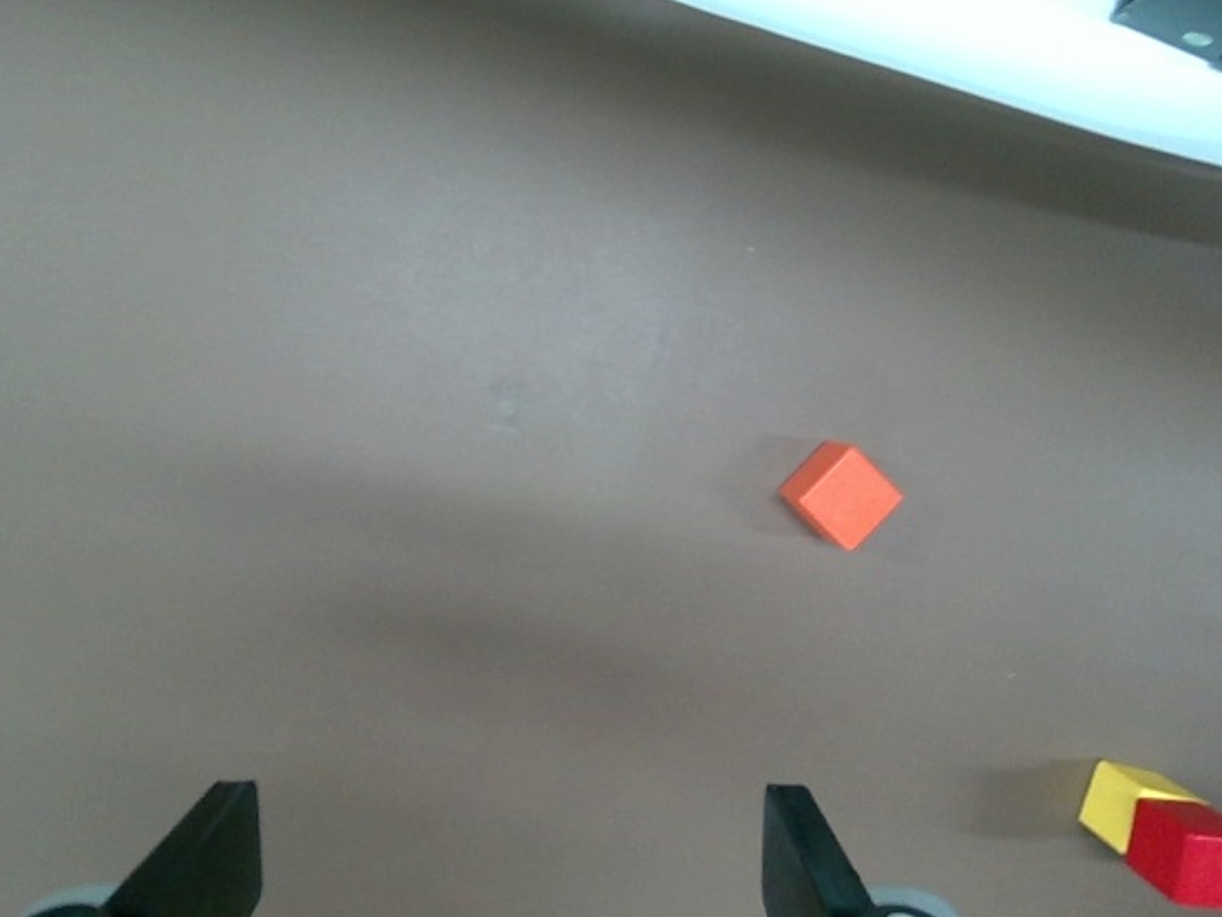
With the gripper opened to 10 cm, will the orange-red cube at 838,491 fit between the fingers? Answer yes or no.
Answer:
yes
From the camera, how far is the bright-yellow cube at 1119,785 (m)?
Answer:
Depth: 0.605 m.
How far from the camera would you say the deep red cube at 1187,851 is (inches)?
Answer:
21.4 in or so.
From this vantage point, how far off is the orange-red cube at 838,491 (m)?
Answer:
It's 0.546 m away.
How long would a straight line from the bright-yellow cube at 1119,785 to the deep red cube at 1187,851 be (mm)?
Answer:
Somewhere around 65 mm.
